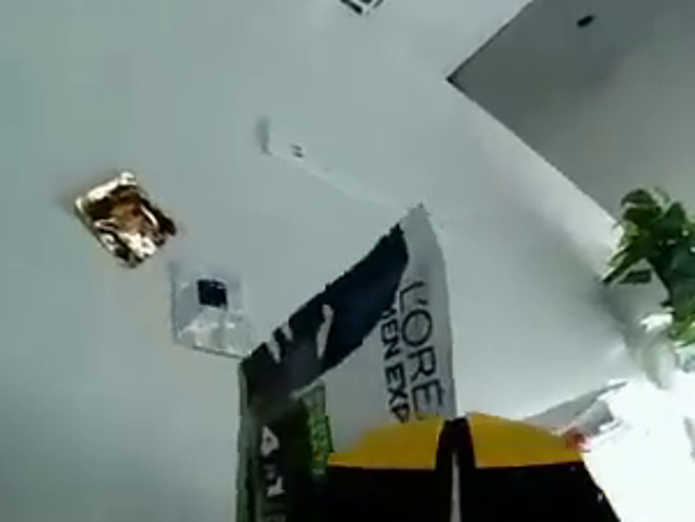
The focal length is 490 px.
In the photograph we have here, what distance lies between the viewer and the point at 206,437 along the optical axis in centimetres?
27.8

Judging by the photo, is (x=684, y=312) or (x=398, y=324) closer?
(x=398, y=324)

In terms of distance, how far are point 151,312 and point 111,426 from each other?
84 mm

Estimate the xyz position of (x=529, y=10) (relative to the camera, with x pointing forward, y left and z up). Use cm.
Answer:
(332.4, -141.2, 200.1)

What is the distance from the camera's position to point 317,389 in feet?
0.517

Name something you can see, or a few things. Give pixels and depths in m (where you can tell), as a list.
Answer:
- green potted plant (677, 259): 0.837 m
- small gold packet (125, 218): 0.325 m
- pouch (347, 361): 0.150 m
- small clear cube (208, 310)

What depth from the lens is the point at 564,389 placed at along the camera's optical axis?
600mm

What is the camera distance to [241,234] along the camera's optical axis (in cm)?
39.8

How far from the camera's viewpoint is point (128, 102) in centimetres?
38.2

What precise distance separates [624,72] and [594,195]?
2.876 feet

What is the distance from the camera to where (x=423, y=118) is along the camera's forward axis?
840mm

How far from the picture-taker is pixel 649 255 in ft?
2.927

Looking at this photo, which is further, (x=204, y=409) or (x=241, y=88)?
(x=241, y=88)

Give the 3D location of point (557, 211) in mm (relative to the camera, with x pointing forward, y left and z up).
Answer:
(1110, -512, 116)

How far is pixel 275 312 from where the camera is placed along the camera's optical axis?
374mm

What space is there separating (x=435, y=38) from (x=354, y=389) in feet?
9.940

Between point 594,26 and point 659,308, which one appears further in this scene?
point 594,26

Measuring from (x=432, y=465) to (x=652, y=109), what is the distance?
10.076ft
